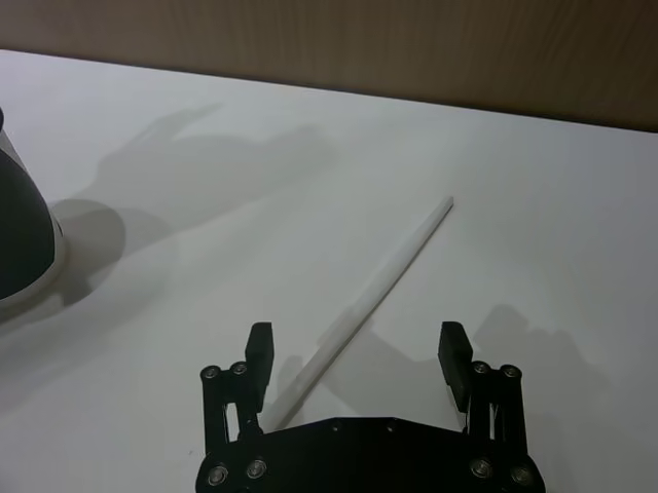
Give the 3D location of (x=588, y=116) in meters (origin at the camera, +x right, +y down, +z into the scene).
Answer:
(0.209, -0.106, 0.324)

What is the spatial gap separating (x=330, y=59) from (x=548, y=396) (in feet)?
0.967

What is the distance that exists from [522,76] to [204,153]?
0.253 meters

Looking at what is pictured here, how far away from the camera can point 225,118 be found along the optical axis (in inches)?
13.15

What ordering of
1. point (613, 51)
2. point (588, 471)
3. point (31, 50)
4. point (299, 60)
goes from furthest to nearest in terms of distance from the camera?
1. point (31, 50)
2. point (299, 60)
3. point (613, 51)
4. point (588, 471)

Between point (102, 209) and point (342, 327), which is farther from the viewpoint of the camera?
point (102, 209)

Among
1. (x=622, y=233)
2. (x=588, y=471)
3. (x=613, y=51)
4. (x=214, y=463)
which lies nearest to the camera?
(x=214, y=463)

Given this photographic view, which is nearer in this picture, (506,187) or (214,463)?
(214,463)

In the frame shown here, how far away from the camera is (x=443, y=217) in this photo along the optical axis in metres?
0.264

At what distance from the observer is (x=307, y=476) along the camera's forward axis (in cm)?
10.0

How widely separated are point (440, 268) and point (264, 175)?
138mm

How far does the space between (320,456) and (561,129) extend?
320mm

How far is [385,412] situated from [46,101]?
384 mm

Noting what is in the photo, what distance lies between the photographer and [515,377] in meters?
0.144

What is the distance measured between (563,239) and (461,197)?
69mm

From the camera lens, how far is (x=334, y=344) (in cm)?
20.9

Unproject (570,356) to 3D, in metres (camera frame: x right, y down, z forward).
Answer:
(0.123, 0.057, 0.206)

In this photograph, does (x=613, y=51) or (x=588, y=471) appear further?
(x=613, y=51)

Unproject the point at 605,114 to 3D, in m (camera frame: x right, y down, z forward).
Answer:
(0.219, -0.106, 0.319)

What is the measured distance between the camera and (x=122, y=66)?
393 mm

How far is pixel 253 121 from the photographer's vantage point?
33.2 centimetres

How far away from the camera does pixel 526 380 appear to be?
19.8 cm

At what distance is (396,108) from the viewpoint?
1.116 ft
